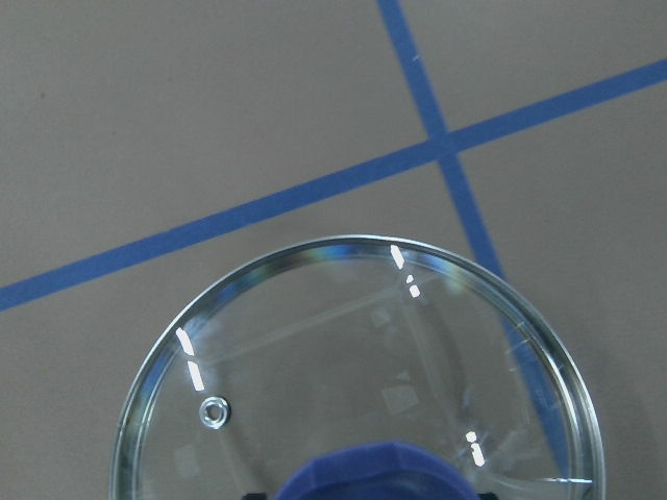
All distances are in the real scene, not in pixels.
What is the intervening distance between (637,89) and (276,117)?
0.559 feet

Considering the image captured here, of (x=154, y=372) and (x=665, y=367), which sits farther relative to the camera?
(x=665, y=367)

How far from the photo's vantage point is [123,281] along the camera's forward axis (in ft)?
0.71

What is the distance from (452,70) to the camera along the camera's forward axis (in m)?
0.23

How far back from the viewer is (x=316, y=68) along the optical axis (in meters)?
0.22

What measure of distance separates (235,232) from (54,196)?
0.271 ft

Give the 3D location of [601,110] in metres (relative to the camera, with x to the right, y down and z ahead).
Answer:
(0.126, -0.066, 0.227)

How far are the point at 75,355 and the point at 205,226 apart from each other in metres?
0.08

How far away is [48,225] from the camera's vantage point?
217 millimetres

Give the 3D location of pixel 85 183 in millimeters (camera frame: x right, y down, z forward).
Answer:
(-112, -31, 218)

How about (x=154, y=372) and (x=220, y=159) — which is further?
(x=220, y=159)

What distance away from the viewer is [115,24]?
0.725ft

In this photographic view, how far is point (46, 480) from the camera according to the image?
0.21m

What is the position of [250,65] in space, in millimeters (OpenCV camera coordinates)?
(-38, -86, 222)

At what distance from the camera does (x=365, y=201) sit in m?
0.22

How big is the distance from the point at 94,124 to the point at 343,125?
0.11 meters

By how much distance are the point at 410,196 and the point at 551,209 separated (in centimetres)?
6.6

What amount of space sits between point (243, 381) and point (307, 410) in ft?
0.10

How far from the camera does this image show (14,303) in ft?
0.71

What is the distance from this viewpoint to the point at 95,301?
217 mm
